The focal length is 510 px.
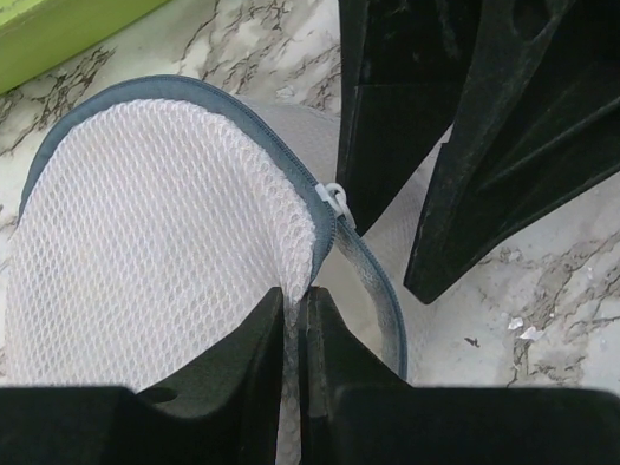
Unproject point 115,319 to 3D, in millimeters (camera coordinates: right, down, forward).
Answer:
(-66, 30, 175)

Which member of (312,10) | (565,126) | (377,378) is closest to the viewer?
(377,378)

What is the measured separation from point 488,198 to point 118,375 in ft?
0.427

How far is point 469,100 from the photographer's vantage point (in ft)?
0.375

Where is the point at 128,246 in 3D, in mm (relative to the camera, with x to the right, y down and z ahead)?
(-62, 5, 175)

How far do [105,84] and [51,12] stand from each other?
2.56 inches

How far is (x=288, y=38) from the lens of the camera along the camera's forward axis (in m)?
0.317

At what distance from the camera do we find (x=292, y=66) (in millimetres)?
315

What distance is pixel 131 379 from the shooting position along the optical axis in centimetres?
16.9

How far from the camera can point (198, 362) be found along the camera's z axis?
90mm

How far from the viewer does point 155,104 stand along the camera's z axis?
0.169 metres

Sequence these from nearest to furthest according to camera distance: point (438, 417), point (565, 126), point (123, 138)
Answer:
point (438, 417), point (565, 126), point (123, 138)

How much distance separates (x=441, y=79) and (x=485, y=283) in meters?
0.161

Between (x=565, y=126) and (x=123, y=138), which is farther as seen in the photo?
(x=123, y=138)

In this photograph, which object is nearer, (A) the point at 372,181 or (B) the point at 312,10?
(A) the point at 372,181

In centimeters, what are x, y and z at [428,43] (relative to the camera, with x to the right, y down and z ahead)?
(3.4, -5.5, 14.8)

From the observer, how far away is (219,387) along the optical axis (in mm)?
76

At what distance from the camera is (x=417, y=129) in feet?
0.534

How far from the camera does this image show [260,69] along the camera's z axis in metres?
0.317

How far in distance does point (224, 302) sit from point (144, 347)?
0.114 feet

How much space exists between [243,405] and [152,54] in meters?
0.307

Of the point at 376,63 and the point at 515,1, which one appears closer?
the point at 515,1

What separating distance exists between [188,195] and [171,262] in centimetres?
2.3
